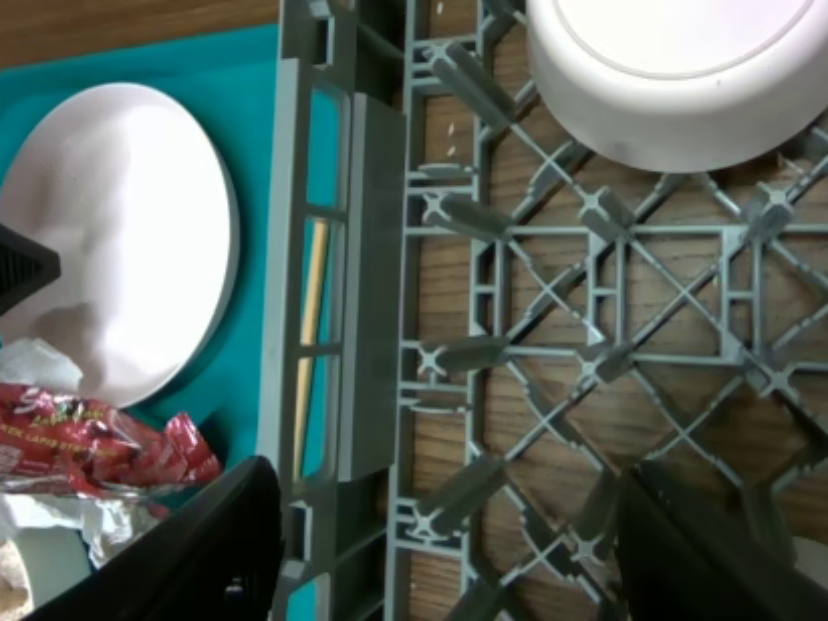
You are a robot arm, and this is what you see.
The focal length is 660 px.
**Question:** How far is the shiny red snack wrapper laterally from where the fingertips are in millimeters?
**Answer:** 210 mm to the left.

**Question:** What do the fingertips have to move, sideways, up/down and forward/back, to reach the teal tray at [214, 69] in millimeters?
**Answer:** 136 mm to the left / 13 mm up / 313 mm forward.

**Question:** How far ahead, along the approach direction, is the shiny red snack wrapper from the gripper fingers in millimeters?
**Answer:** 194 mm.

